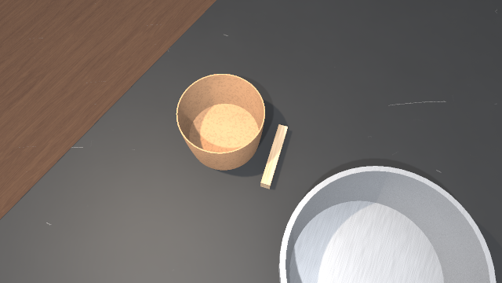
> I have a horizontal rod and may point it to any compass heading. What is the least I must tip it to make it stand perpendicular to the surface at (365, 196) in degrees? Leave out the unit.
14
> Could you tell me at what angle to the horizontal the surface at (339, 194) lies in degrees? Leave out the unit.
79
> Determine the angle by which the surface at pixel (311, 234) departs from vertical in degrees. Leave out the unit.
90
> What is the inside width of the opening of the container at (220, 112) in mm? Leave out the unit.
88
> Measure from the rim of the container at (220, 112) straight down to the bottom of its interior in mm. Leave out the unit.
57
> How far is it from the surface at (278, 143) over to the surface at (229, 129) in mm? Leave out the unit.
60
